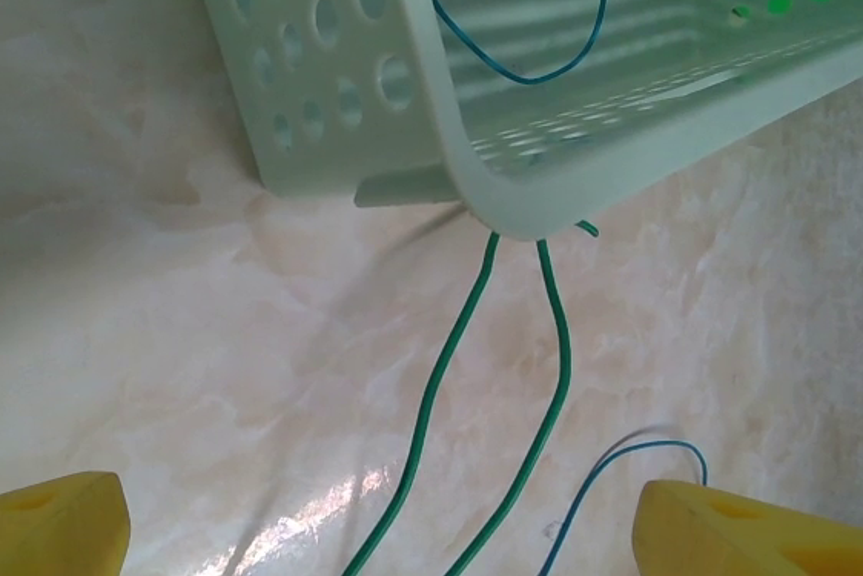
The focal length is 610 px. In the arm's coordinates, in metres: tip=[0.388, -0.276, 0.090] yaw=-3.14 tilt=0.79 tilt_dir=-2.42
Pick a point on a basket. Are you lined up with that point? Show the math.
Basket: pixel (743, 16)
Going straight down, the gripper lands at: (207, 428)
Error right in the picture ≈ 0.224 m
Error up in the picture ≈ 0.160 m
Picture right, in the arm's axes = (cos(yaw), sin(yaw)) = (cos(-3.14), sin(-3.14)) = (-1.000, -0.002)
Picture up, in the arm's axes = (-sin(yaw), cos(yaw)) = (0.002, -1.000)
Move = error right × picture right + error up × picture up = 0.224 × (-1.000, -0.002) + 0.160 × (0.002, -1.000) = (-0.224, -0.160) m
New position = tip + move = (0.388, -0.276) + (-0.224, -0.160) = (0.164, -0.436) m
Length of the move = √((-0.224)² + (-0.160)²) = 0.275 m
Lined up (within 0.02 m)? 0.275 ≥ 0.02, so no
